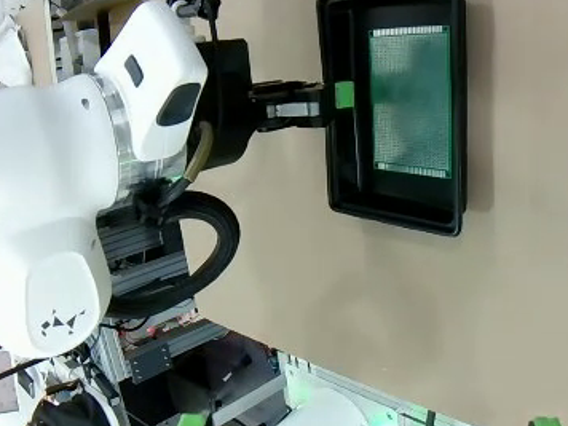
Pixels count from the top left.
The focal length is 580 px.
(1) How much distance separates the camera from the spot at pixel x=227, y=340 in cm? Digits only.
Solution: 249.7
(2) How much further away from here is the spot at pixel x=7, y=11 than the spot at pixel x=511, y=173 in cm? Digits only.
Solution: 245.4
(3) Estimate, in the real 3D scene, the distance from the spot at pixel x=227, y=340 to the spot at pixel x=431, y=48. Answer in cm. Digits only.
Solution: 222.1
